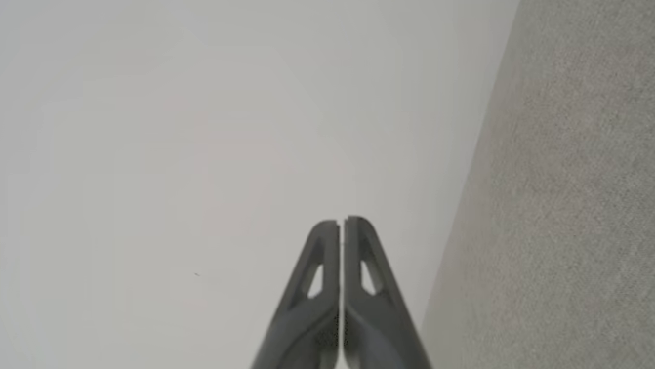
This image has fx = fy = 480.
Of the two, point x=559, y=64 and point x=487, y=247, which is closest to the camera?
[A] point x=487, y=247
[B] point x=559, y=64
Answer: B
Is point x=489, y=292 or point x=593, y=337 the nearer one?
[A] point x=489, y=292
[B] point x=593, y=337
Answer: B
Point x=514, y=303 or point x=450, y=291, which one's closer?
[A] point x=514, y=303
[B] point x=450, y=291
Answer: A
